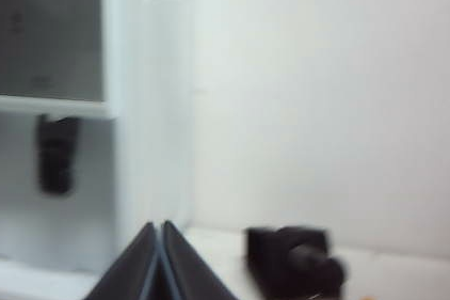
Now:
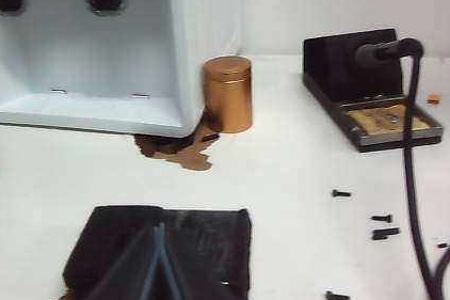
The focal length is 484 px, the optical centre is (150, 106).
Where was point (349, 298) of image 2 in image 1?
out of view
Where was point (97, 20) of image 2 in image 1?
[45, 199]
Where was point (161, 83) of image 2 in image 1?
[103, 262]
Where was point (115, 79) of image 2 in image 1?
[57, 254]
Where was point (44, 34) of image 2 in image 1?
out of view
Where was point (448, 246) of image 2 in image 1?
out of view
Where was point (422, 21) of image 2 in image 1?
[359, 216]
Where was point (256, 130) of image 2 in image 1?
out of view
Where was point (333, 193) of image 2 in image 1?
out of view
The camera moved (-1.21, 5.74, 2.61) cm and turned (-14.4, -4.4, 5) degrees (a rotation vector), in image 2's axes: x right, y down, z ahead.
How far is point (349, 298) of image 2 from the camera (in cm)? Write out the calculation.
Match in image 1: out of view, so can't triangulate
Depth by eye ≈ 28.9 cm
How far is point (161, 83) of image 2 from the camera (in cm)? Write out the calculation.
Match in image 1: (103, 262)
Lens distortion: small
Corrected for the turn = (103, 262) rotated by (14.4, 4.4, -5) degrees = (150, 137)
Disparity in y = 137 − 83 = 54 px
Pixels from centre = 137 − 106 = 31 px
Depth = (focal length × move down − pixels from centre × move ahead) ÷ disparity = (484 × 5.74 − 31 × 2.61) ÷ 54 = (2778.16 − 80.91) ÷ 54 = 2697.25 ÷ 54 = 49.9 cm
